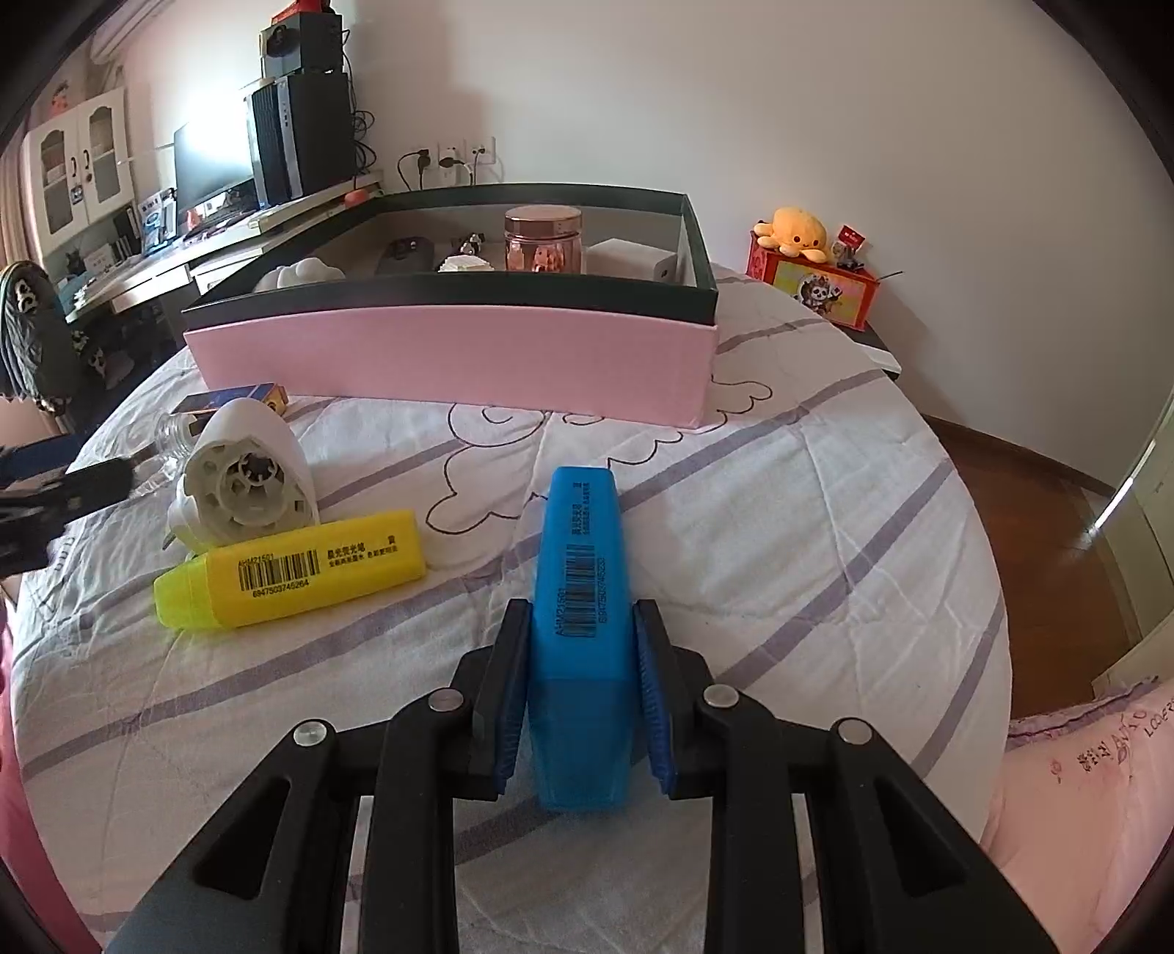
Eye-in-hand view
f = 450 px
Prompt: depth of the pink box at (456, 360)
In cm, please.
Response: 17.2 cm

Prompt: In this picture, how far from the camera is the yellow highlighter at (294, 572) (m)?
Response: 0.114 m

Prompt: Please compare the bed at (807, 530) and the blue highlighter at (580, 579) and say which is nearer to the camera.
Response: the blue highlighter

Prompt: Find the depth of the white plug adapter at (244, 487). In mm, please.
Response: 128 mm

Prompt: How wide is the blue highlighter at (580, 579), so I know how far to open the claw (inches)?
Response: 0.9 in

